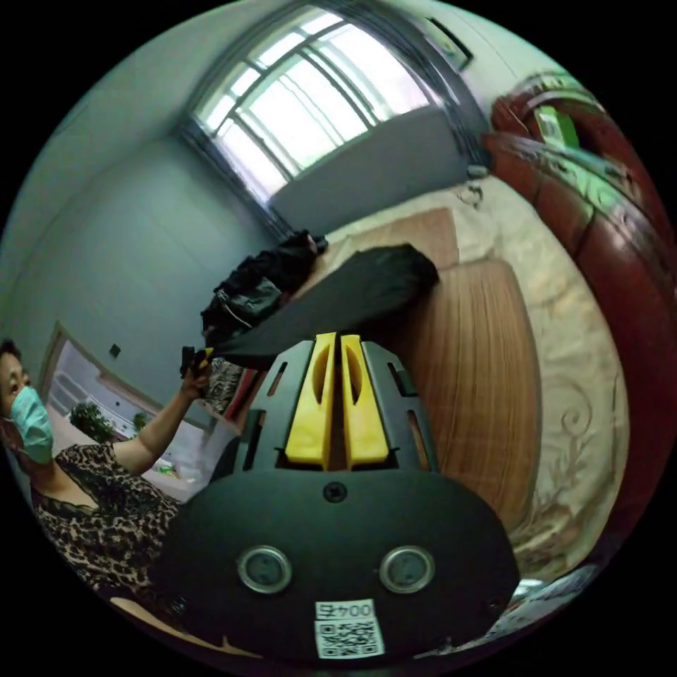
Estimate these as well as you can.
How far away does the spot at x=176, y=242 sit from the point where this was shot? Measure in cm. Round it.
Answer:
Around 197 cm
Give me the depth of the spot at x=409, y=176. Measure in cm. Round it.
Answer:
Around 172 cm
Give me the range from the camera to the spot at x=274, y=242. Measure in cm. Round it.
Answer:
Around 307 cm
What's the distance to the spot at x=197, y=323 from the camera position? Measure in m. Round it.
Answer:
Around 2.28 m
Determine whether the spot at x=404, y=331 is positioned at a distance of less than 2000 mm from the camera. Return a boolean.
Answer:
True
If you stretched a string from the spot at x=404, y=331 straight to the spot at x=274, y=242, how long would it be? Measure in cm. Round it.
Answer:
Around 321 cm
